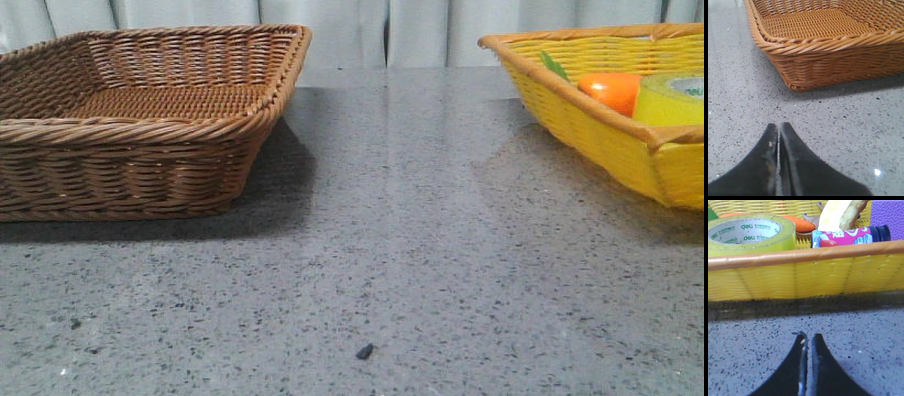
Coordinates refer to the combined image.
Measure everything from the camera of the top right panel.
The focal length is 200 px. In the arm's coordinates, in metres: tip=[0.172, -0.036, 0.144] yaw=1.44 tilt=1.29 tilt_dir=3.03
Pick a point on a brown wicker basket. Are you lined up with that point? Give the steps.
Brown wicker basket: pixel (825, 53)
Going straight down, the gripper lands at: (777, 183)
Offset right in the picture ≈ 0.043 m
Offset up in the picture ≈ 0.083 m
Picture right, in the arm's axes = (cos(yaw), sin(yaw)) = (cos(1.44), sin(1.44)) = (0.130, 0.991)
Picture up, in the arm's axes = (-sin(yaw), cos(yaw)) = (-0.991, 0.130)
Move = offset right * picture right + offset up * picture up = 0.043 * (0.130, 0.991) + 0.083 * (-0.991, 0.130) = (-0.077, 0.053) m
Goal = tip + move = (0.172, -0.036) + (-0.077, 0.053) = (0.095, 0.017) m
Distance to move = sqrt((-0.077)^2 + 0.053^2) = 0.093 m
Lined up (within 0.02 m)? 0.093 >= 0.02, so no
